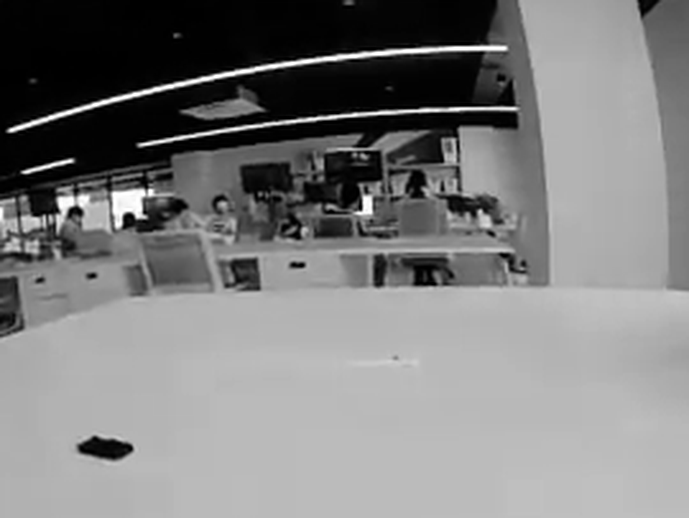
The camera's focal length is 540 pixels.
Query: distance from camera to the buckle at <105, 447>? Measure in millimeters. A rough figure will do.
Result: 354 mm
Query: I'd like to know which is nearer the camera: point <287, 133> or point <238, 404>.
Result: Point <238, 404>
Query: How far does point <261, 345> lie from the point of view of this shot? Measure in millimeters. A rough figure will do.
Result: 662 mm
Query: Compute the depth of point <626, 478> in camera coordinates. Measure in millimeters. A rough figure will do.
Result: 288 mm
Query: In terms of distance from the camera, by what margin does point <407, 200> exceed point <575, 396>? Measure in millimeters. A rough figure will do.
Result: 4316 mm
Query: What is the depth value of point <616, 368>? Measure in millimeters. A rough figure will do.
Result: 509 mm
